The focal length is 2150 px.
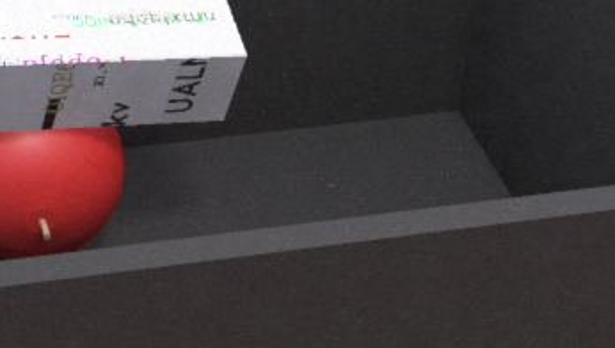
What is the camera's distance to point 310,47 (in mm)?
958

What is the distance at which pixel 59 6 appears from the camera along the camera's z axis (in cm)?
82.6

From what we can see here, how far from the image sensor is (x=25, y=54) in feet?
2.640

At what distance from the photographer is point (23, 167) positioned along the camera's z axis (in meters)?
0.836

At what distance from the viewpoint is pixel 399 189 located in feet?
3.119

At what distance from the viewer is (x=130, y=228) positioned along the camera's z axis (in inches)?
35.97

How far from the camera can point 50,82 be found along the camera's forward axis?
815 millimetres

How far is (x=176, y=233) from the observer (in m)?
0.913

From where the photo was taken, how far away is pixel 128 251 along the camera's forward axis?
63.1cm
